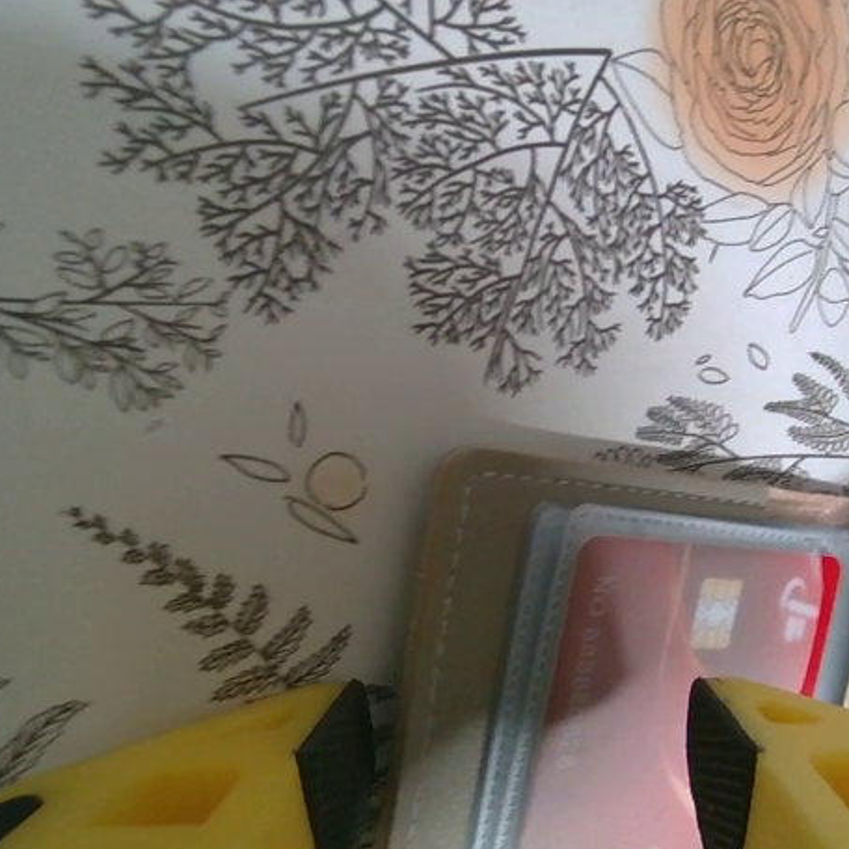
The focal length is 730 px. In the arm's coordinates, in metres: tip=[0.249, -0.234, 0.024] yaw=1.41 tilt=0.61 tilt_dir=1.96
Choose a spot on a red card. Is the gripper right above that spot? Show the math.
Red card: pixel (663, 613)
Spot straight below the gripper: (522, 706)
Error right in the image ≈ 0.021 m
Error up in the image ≈ 0.009 m
Image right, in the arm's axes = (cos(yaw), sin(yaw)) = (cos(1.41), sin(1.41)) = (0.160, 0.987)
Image up, in the arm's axes = (-sin(yaw), cos(yaw)) = (-0.987, 0.160)
Move = error right × image right + error up × image up = 0.021 × (0.160, 0.987) + 0.009 × (-0.987, 0.160) = (-0.006, 0.022) m
New position = tip + move = (0.249, -0.234) + (-0.006, 0.022) = (0.243, -0.212) m
Length of the move = √((-0.006)² + 0.022²) = 0.023 m
Lined up (within 0.02 m)? 0.023 ≥ 0.02, so no
